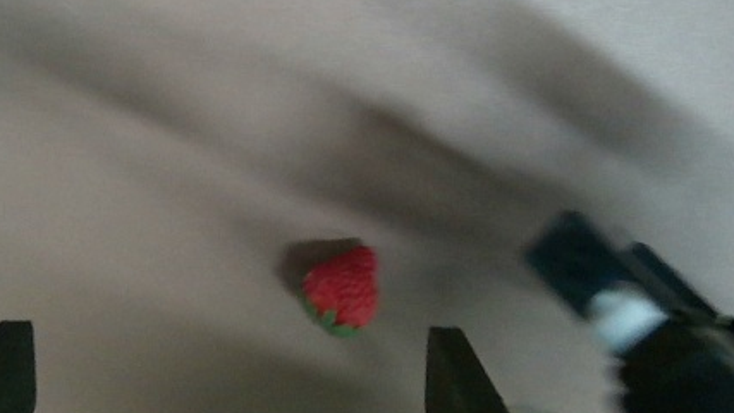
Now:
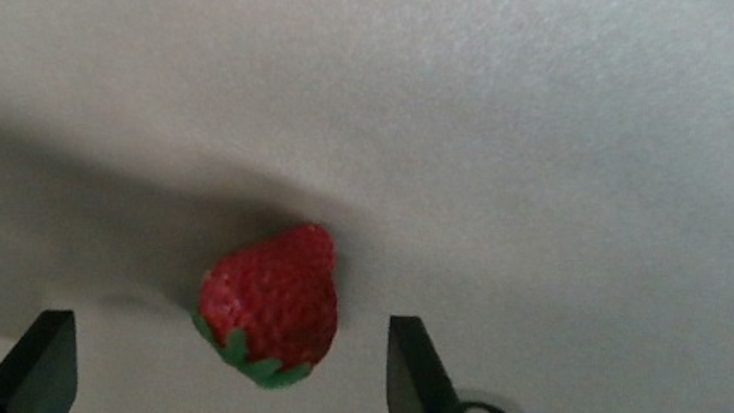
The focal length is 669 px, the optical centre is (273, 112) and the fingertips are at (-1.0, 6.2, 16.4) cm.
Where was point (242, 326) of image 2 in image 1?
[332, 308]
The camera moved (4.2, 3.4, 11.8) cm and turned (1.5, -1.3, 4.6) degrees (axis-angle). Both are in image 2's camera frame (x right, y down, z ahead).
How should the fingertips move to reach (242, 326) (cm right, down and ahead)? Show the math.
Same point in image 1: (332, 308)
Lens distortion: small
Without the rotation = (332, 308) rotated by (-1.5, 1.3, -4.6) degrees = (364, 322)
Parallax in x = 364 - 242 = 122 px
Pixels from centre = 364 - 273 = 91 px
Depth = (focal length · move right - pixels from centre · move ahead) / parallax = (669 · 4.2 - 91 · 11.8) / 122 = (2809.8 - 1073.8) / 122 = 1736 / 122 = 14.2 cm
Right of the camera = (x - centre x) · depth / focal length = (242 - 273) · 14.2 / 669 = -0.7 cm
Down from the camera = (y - centre y) · depth / focal length = (326 - 112) · 14.2 / 669 = 4.5 cm
From the fingertips = (right, down, depth) - fingertips = (-0.7, 4.5, 14.2) - (-1.0, 6.2, 16.4) = (0.3, -1.7, -2.2) cm
Would the fingertips close on that exact spot? maybe
